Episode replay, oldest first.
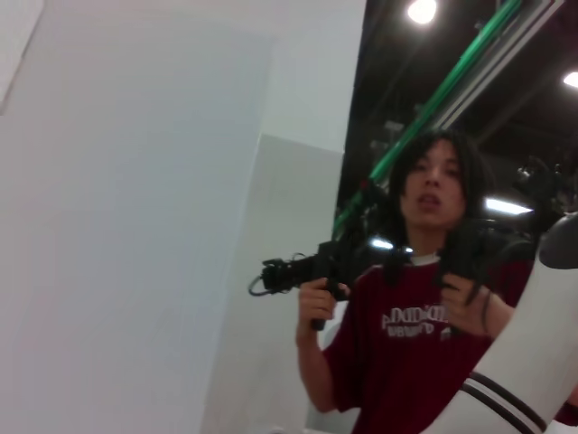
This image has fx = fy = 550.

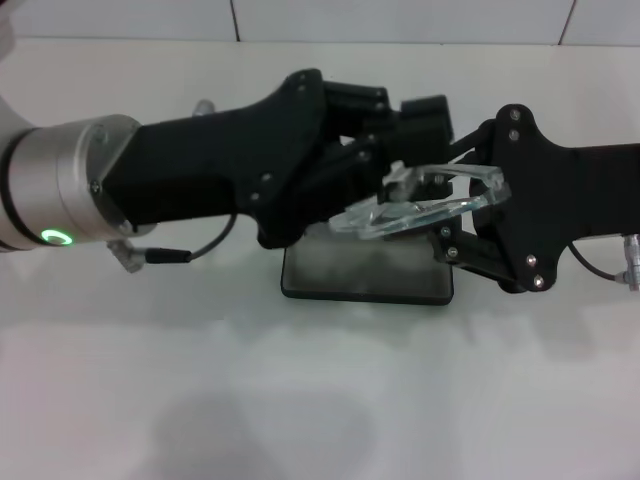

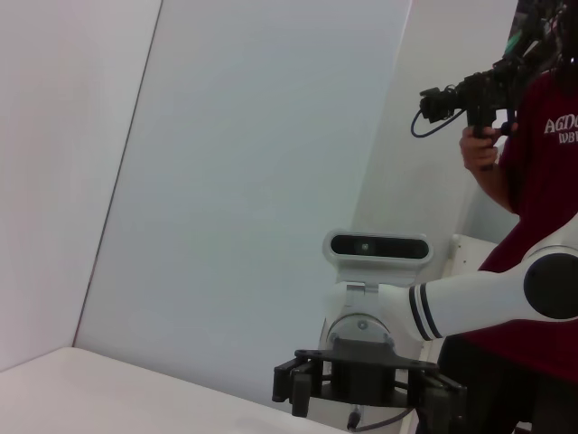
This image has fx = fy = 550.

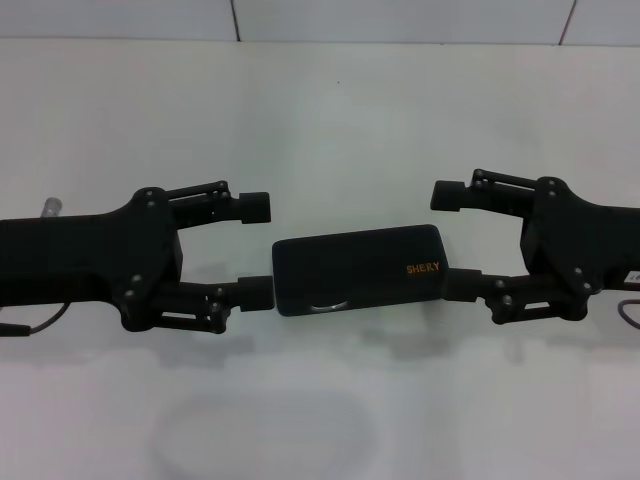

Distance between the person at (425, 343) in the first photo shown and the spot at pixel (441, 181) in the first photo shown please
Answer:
about 32.7 cm
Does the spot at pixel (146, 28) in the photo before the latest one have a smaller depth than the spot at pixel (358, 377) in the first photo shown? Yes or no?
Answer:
yes
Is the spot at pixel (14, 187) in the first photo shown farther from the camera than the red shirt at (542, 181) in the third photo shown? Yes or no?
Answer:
no
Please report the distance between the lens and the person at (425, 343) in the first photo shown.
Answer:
about 107.5 cm
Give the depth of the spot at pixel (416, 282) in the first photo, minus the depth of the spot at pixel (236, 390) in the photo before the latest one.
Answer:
24.2 cm
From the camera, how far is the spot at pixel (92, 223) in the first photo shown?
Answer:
about 80.8 cm
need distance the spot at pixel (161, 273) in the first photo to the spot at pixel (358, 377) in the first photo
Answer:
about 56.4 cm
